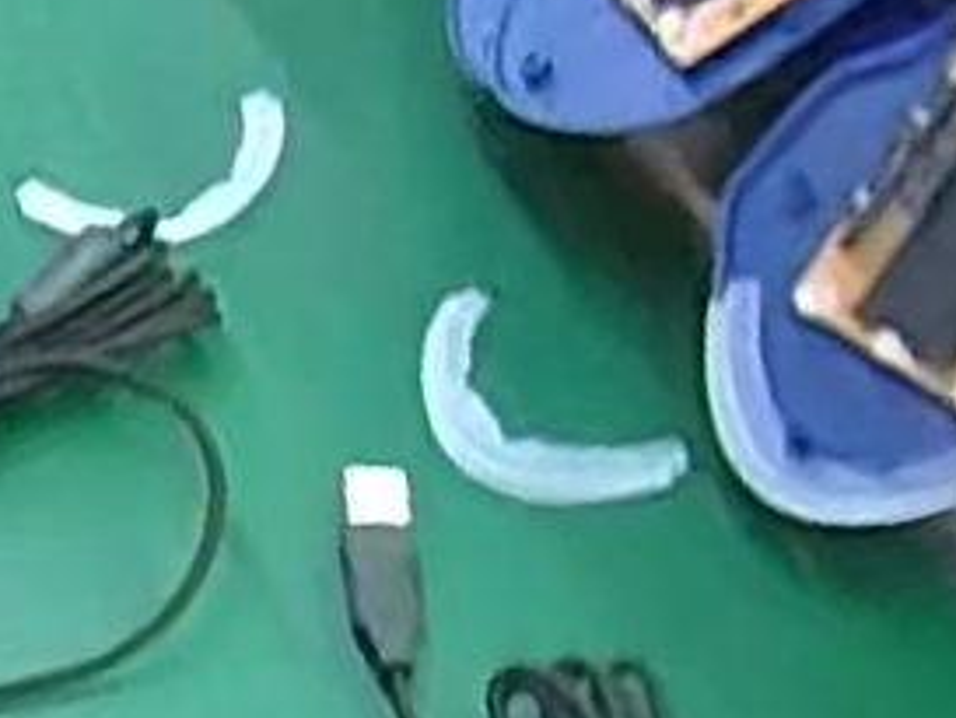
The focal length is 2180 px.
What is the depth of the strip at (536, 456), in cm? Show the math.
Edges: (432, 312), (672, 489)
Actual span ≈ 6.2 cm
Apparent span = sqrt((672 - 432)^2 + (489 - 312)^2) = 298 px
Depth = focal length * actual span / apparent span = 2180 * 6.2 / 298 = 45.4 cm
